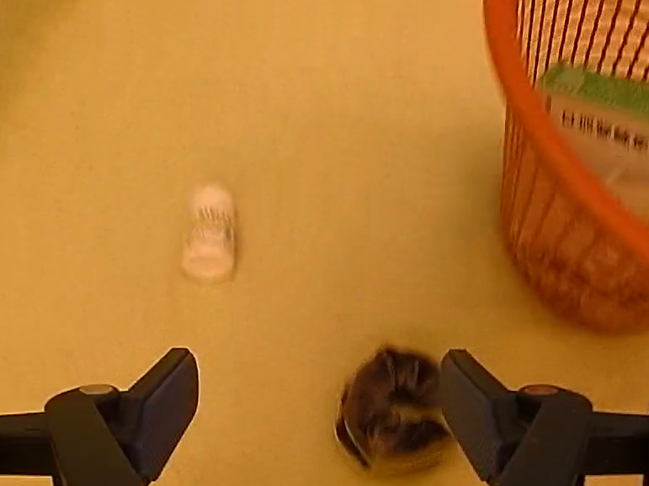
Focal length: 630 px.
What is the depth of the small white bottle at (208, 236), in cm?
34.0
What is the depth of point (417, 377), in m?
0.27
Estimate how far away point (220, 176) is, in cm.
37.2
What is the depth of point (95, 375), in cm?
29.0
